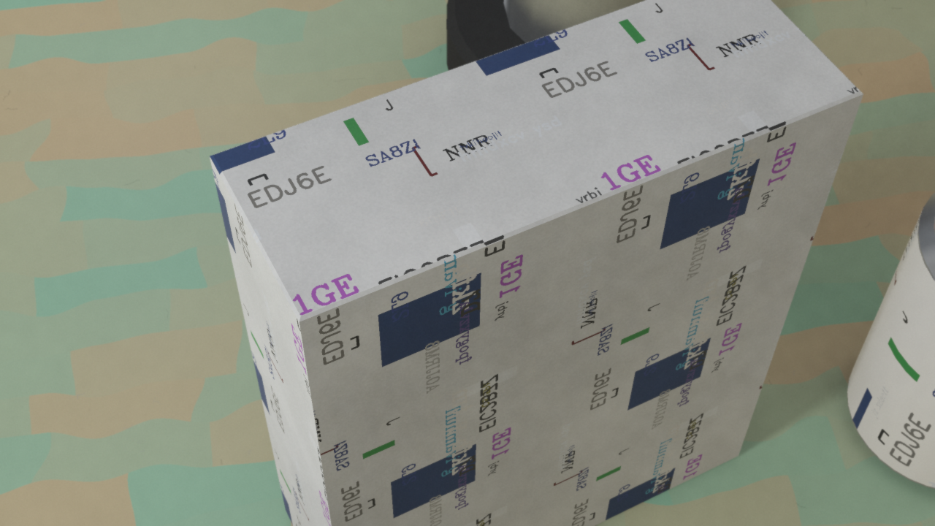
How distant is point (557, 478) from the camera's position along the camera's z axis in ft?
1.47

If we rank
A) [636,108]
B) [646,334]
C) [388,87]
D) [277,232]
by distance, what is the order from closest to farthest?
[277,232] → [636,108] → [646,334] → [388,87]

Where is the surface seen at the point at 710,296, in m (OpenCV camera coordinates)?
(0.074, 0.010, 0.402)

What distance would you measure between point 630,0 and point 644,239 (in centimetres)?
24.1

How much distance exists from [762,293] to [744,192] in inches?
2.45

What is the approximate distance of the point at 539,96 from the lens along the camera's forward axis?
1.164 ft

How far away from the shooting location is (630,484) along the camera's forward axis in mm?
482

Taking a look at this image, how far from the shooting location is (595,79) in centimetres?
35.9

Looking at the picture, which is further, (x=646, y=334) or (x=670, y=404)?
(x=670, y=404)

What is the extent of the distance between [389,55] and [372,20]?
0.089ft

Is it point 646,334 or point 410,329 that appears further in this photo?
point 646,334

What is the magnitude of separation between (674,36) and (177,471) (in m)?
0.26

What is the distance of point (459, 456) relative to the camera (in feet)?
1.31

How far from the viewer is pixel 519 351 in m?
0.37

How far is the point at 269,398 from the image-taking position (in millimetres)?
416

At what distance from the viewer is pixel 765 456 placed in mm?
514

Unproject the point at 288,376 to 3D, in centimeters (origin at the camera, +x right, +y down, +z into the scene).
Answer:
(-4.9, 3.1, 35.8)
